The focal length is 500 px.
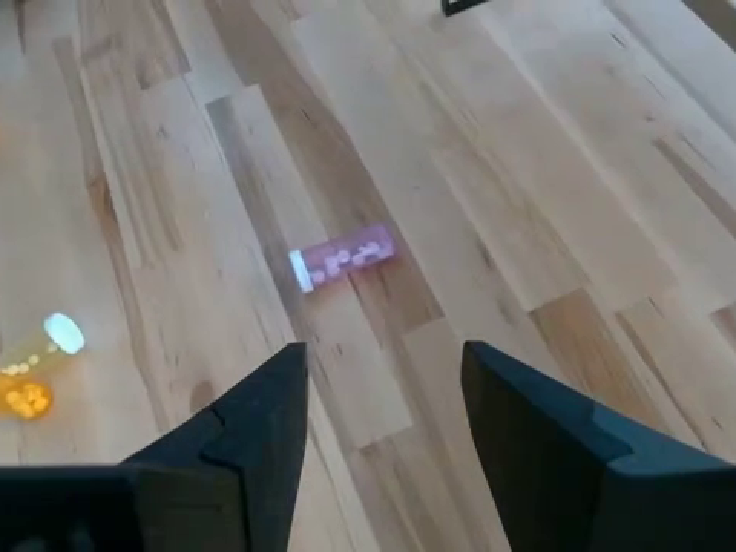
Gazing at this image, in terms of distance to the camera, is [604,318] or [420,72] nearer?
[604,318]

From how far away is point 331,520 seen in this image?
10.33 inches

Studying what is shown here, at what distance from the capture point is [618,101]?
1.143 ft

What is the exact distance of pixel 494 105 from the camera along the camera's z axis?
355 mm

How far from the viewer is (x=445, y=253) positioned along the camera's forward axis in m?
0.315

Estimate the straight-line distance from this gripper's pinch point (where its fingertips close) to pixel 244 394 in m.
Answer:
0.040

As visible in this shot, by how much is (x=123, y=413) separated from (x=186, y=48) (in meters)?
0.291

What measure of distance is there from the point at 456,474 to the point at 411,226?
0.494 feet

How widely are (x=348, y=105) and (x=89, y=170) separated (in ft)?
0.654

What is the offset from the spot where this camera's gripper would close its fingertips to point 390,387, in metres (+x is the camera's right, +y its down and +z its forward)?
(0.007, 0.045, 0.177)

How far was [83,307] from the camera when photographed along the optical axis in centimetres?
31.8

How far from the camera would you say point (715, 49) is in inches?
14.11

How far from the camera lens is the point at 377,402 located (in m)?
0.284

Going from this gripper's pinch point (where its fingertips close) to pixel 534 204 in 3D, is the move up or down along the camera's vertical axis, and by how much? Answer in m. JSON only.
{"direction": "up", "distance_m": 0.064}

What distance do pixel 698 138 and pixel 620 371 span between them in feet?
0.559

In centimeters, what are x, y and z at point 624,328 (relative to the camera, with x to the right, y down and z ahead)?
(14.7, 3.0, 29.1)

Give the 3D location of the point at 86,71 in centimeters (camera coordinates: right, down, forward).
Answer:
(-23.4, -17.0, 39.9)

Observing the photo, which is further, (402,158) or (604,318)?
(402,158)

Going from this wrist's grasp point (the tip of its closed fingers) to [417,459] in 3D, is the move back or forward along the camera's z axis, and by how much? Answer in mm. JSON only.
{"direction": "forward", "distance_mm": 162}

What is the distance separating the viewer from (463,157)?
0.340 m

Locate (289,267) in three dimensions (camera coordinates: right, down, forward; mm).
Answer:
(-51, -5, 319)

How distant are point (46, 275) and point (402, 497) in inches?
10.78

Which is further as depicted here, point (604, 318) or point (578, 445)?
point (604, 318)

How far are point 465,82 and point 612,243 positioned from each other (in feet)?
0.506

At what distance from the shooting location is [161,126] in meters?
0.371

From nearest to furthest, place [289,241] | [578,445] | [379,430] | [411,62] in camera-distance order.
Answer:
[578,445] < [379,430] < [289,241] < [411,62]

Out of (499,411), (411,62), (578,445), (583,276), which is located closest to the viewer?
(578,445)
